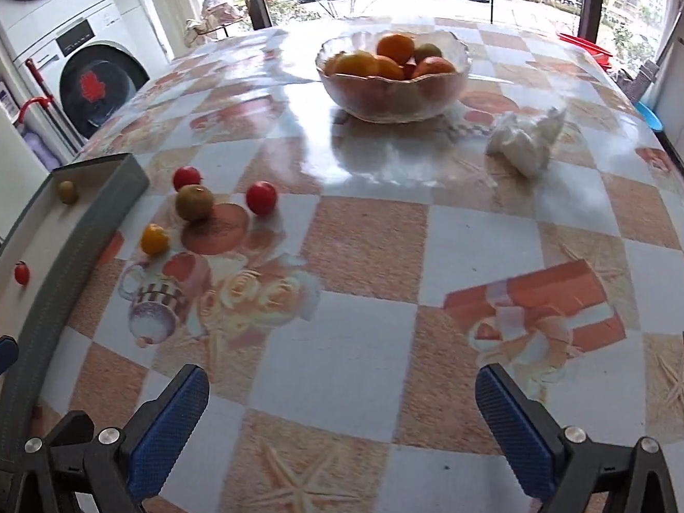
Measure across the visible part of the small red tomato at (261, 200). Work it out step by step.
Real span ≈ 2.0 cm
Opposite edges: (261, 181), (261, 215)
Apparent span = 215 - 181 = 34 px
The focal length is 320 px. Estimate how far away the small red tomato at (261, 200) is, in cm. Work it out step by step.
Distance from the camera = focal length × real span / apparent span = 320 × 2.0 / 34 = 18.8 cm
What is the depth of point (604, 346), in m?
0.114
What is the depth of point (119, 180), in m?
0.202
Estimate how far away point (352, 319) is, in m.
0.146
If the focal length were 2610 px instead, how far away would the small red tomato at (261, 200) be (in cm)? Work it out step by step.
Distance from the camera = focal length × real span / apparent span = 2610 × 2.0 / 34 = 153.5 cm
